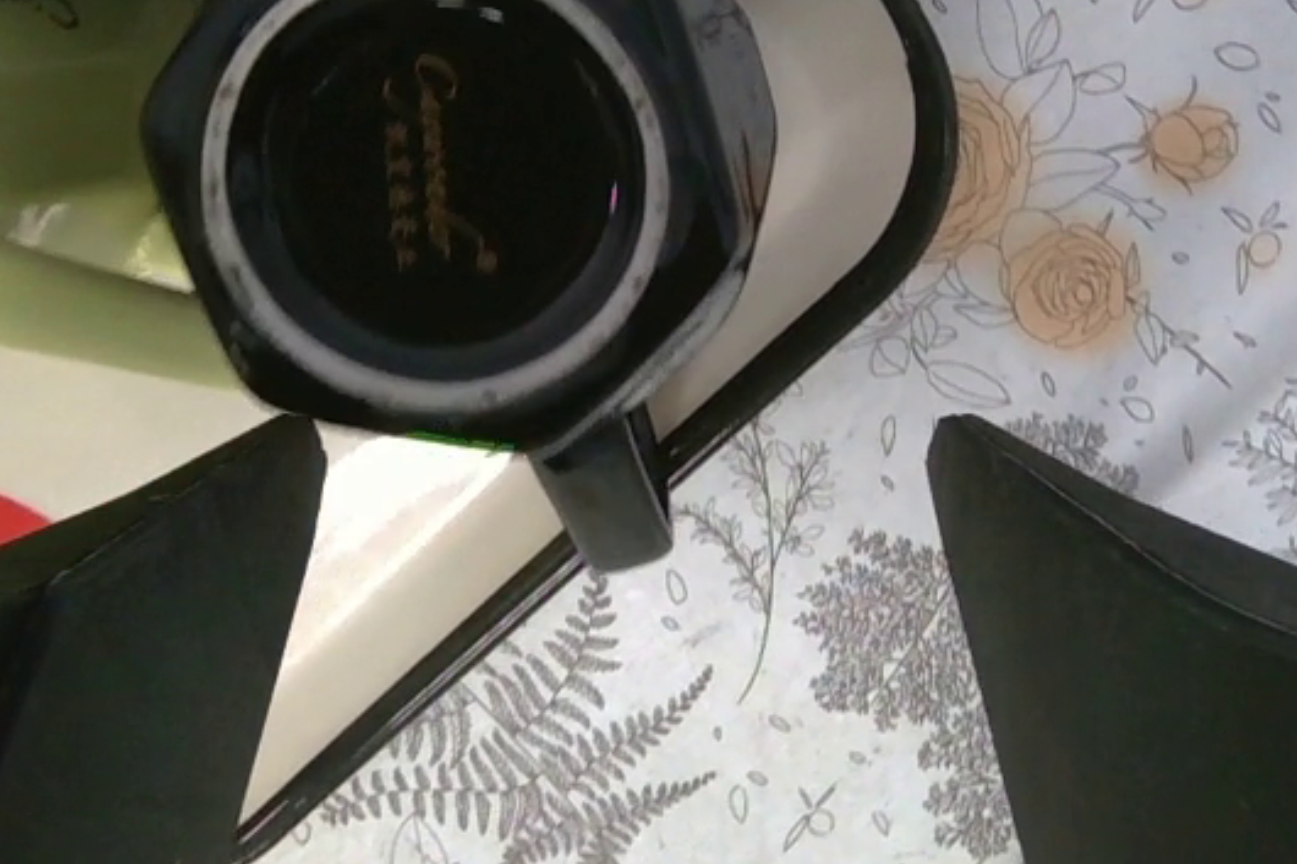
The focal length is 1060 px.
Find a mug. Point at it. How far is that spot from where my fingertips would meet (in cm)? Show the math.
Where the fingertips would meet: pixel (630, 426), depth ≈ 14.9 cm
Mug: pixel (463, 123), depth ≈ 10.6 cm
Ahead = object depth − fingertip depth = 10.6 − 14.9 = -4.3 cm
Right of the fingertips ≈ -1.6 cm
Down from the fingertips ≈ -3.6 cm
Distance = √(ahead² + right² + down²) = √((-4.3)² + (-1.6)² + (-3.6)²) = 5.8 cm
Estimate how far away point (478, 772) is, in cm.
24.8
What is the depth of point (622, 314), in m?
0.11
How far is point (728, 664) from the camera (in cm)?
24.4
